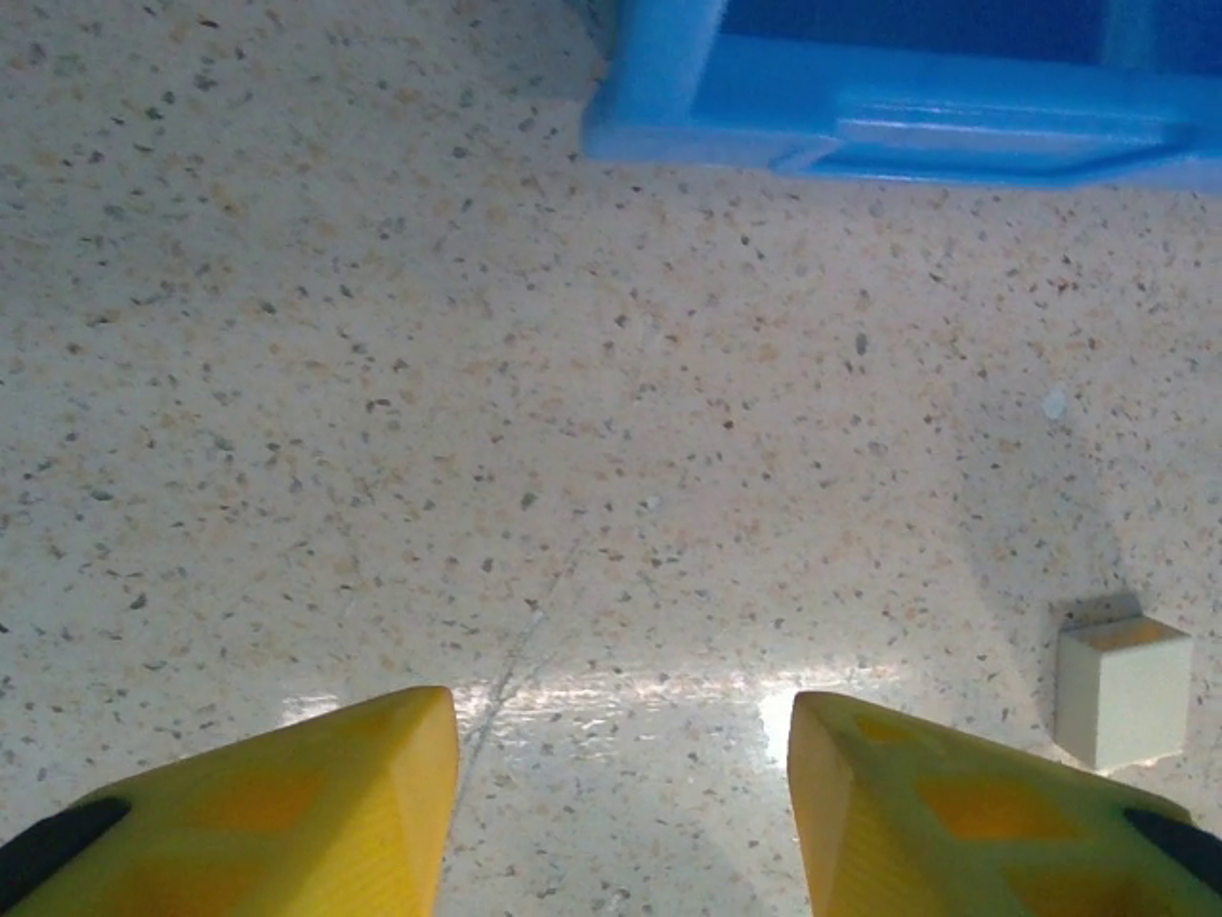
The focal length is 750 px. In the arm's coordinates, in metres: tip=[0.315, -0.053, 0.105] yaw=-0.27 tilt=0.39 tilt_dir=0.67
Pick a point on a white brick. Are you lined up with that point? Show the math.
White brick: pixel (1125, 694)
Where the gripper would land: (533, 537)
Offset right in the picture: about 0.169 m
Offset up in the picture: about -0.054 m
Picture right, in the arm's axes = (cos(yaw), sin(yaw)) = (cos(-0.27), sin(-0.27)) = (0.964, -0.267)
Picture up, in the arm's axes = (-sin(yaw), cos(yaw)) = (0.267, 0.964)
Move = offset right * picture right + offset up * picture up = 0.169 * (0.964, -0.267) + (-0.054) * (0.267, 0.964) = (0.148, -0.097) m
Target = tip + move = (0.315, -0.053) + (0.148, -0.097) = (0.463, -0.150) m
Distance to move = sqrt(0.148^2 + (-0.097)^2) = 0.177 m
Lined up (within 0.02 m)? 0.177 >= 0.02, so no
